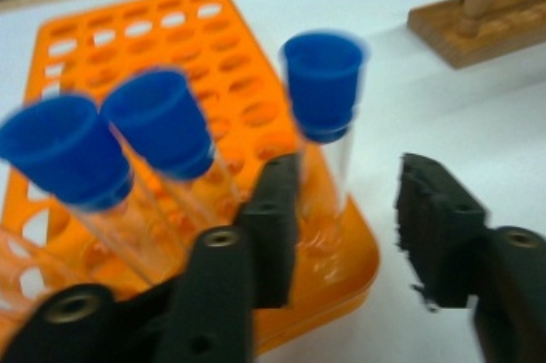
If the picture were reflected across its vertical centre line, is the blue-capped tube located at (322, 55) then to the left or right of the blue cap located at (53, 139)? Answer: Left
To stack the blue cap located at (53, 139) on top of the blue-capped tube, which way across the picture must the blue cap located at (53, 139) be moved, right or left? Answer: Right
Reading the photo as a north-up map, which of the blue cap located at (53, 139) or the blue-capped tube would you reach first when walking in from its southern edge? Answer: The blue cap
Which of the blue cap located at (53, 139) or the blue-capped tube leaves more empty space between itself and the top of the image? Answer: The blue cap
